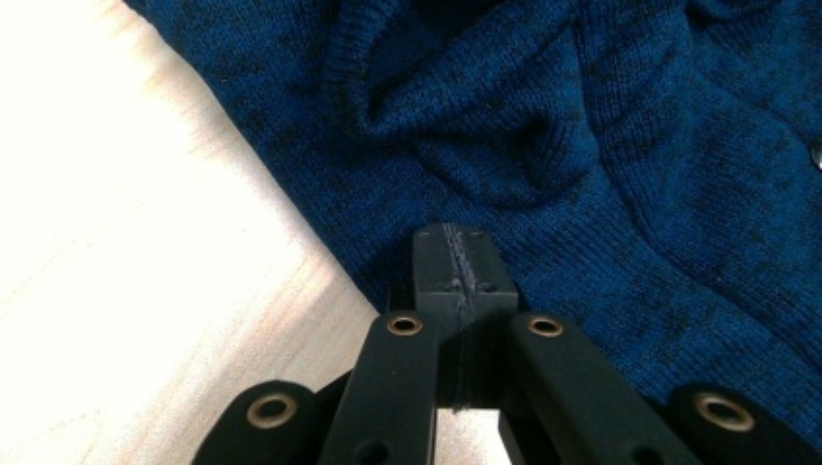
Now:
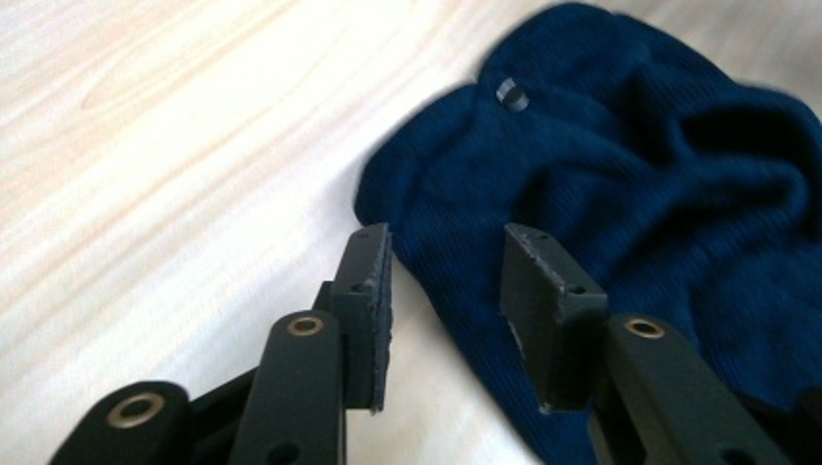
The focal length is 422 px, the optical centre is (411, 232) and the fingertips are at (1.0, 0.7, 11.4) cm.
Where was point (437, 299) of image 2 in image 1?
[226, 94]
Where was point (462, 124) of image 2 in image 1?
out of view
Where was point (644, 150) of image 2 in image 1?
out of view
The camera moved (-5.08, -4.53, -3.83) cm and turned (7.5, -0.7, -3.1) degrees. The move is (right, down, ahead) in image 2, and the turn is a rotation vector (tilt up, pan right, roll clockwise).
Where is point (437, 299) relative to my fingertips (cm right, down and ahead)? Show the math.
In image 1: (226, 94)
Lens distortion: small
Corrected for the turn = (226, 94) rotated by (-7.5, 0.7, 3.1) degrees = (244, 144)
Parallax in x = 244 - 437 = -193 px
Pixels from centre = 244 - 411 = -167 px
Depth = (focal length * move right - pixels from centre * move ahead) / parallax = (422 * (-5.08) - (-167) * (-3.83)) / (-193) = (-2143.76 - 639.61) / (-193) = -2783.37 / (-193) = 14.4 cm
Right of the camera = (x - centre x) * depth / focal length = (437 - 411) * 14.4 / 422 = 0.9 cm
Down from the camera = (y - centre y) * depth / focal length = (299 - 232) * 14.4 / 422 = 2.3 cm
Offset = (right, down, depth) - fingertips = (0.9, 2.3, 14.4) - (1.0, 0.7, 11.4) = (-0.1, 1.6, 3.0) cm
Would closing now pinch that exact spot? no
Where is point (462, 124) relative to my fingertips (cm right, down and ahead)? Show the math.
In image 1: out of view, so can't triangulate
Depth by eye ≈ 16.6 cm
Right of the camera = (x - centre x) * depth / focal length = (462 - 411) * 16.6 / 422 = 2.0 cm
Down from the camera = (y - centre y) * depth / focal length = (124 - 232) * 16.6 / 422 = -4.2 cm
Offset = (right, down, depth) - fingertips = (2.0, -4.2, 16.6) - (1.0, 0.7, 11.4) = (1.0, -4.9, 5.2) cm
Would closing now pinch that exact spot? no
